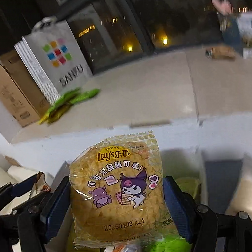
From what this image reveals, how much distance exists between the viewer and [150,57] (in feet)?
2.252

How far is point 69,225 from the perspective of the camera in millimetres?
269

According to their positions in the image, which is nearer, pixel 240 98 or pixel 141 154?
pixel 141 154

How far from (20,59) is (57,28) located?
0.254m

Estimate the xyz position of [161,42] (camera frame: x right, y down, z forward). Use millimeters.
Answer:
(179, -417, 659)

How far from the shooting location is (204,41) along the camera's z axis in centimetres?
56.5

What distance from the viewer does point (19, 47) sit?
0.499 meters

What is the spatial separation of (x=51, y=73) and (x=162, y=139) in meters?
0.600

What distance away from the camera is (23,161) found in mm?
776

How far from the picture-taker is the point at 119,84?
0.533m

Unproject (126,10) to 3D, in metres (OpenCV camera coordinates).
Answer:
(0.011, -0.559, 0.570)

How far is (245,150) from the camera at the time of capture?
23.9 cm

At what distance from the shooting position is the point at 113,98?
448mm

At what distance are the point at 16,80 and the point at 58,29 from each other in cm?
34.8

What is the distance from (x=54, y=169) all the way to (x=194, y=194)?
638 mm

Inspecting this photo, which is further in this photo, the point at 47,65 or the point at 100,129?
the point at 47,65

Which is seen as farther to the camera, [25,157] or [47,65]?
[25,157]
